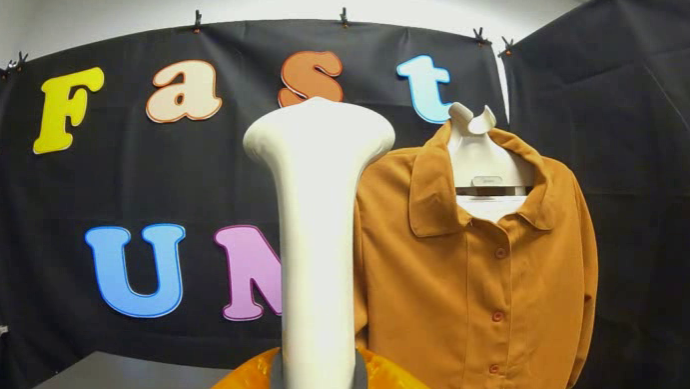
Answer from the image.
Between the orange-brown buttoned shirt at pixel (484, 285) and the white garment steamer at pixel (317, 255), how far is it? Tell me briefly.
Roughly 34.8 centimetres in a straight line.
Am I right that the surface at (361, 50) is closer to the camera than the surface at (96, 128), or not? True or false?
false
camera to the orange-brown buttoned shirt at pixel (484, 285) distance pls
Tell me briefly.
It's 39.1 centimetres away.
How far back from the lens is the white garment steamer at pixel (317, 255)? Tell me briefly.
Around 12.7 centimetres.
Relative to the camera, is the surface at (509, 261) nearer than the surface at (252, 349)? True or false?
true
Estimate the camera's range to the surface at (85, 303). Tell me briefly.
Close to 69.0 centimetres.
